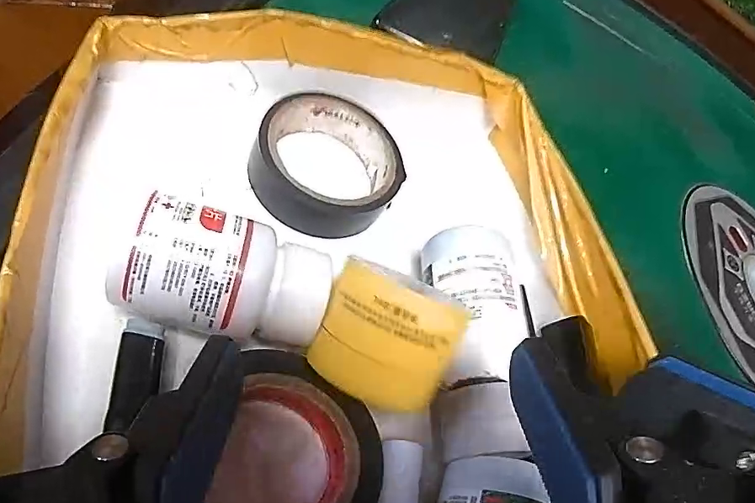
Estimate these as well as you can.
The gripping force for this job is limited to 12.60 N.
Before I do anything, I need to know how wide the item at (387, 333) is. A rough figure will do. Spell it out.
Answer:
four centimetres
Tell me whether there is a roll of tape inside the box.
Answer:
Yes, there is a roll of tape inside the box.
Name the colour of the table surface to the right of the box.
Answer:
Green
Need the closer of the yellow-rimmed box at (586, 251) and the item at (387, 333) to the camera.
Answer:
the item at (387, 333)
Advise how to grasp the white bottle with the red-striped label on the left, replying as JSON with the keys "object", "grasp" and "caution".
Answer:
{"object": "white bottle with red-striped label", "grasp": "close the jaws across the sides of the bottle body", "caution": "use gentle force and avoid bumping the neighbouring items"}
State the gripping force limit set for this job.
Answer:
The gripping force limit is 12.60 N.
